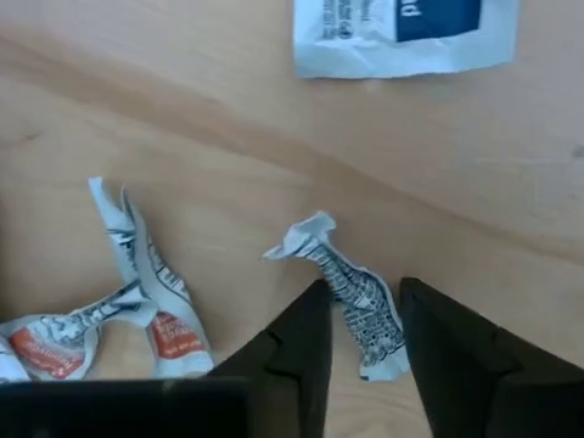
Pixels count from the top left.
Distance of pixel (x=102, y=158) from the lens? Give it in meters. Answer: 0.105 m.
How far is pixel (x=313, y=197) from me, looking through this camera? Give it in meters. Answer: 0.100 m.
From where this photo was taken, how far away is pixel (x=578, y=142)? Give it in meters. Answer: 0.086 m.
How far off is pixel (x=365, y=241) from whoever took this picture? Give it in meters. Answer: 0.102 m.
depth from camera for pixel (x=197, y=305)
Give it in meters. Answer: 0.115 m.
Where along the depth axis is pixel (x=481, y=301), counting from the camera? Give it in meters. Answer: 0.102 m.
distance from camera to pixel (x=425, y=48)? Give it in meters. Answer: 0.081 m.
